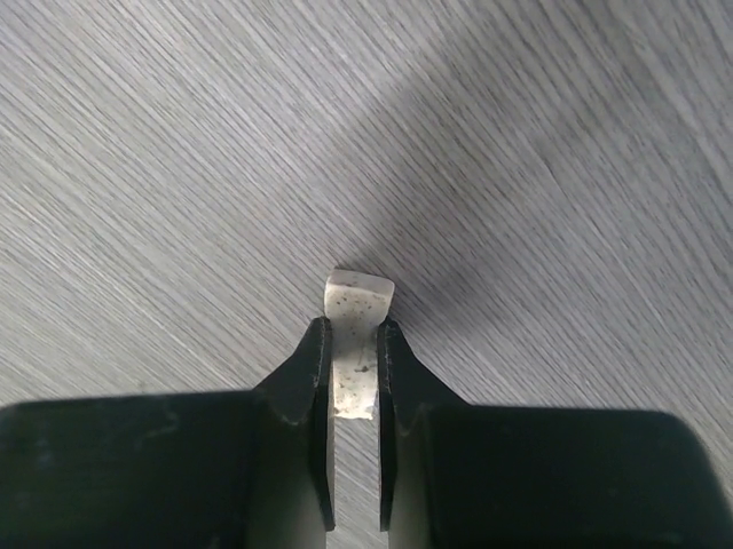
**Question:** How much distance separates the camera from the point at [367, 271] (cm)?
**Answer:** Maybe 14.4cm.

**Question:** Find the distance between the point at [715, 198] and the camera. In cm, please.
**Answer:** Approximately 11.9cm.

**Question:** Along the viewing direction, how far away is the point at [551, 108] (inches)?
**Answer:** The depth is 4.4in.

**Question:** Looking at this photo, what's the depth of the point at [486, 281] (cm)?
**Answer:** It's about 14.0cm away.

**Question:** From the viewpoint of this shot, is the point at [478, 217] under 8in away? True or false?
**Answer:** true

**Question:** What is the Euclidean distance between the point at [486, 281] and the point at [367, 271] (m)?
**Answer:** The distance is about 0.038m.

